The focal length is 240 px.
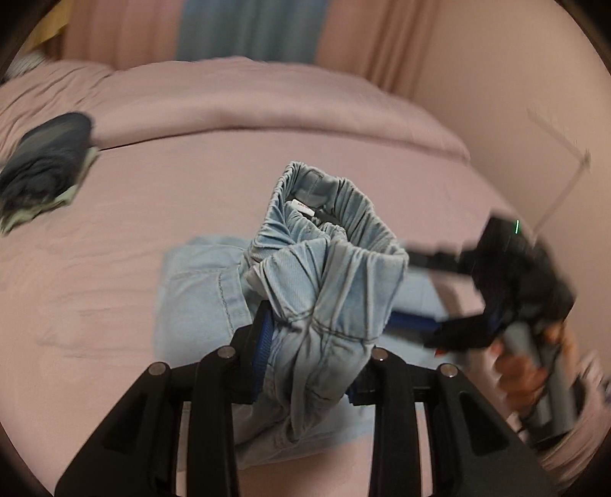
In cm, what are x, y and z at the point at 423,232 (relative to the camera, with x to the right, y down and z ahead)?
(19.1, -2.7, 34.2)

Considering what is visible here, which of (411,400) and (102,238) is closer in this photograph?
(411,400)

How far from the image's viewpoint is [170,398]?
2.14 inches

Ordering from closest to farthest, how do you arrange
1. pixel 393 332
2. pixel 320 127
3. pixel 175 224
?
pixel 393 332 → pixel 175 224 → pixel 320 127

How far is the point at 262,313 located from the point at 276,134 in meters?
0.468

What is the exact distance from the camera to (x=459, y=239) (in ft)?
1.164

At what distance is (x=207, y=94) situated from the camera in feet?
1.316

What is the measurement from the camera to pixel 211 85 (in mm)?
491

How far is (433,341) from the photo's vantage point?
6.54 inches

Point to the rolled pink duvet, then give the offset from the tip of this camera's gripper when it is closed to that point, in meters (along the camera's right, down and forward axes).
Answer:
(248, 103), offset (-0.119, -0.350, 0.295)

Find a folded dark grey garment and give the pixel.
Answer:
(46,160)

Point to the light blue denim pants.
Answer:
[324, 291]

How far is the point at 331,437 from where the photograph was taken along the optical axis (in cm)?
14.3

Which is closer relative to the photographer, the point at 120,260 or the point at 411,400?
the point at 411,400

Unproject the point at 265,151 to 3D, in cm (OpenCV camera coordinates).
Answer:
(-7.3, -18.4, 40.9)

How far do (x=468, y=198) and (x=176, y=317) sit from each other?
65.2 cm

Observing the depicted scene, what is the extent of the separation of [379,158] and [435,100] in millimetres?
1073

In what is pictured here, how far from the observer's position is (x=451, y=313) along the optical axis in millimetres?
245

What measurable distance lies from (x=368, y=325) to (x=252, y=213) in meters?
0.242

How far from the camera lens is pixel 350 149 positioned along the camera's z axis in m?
0.491
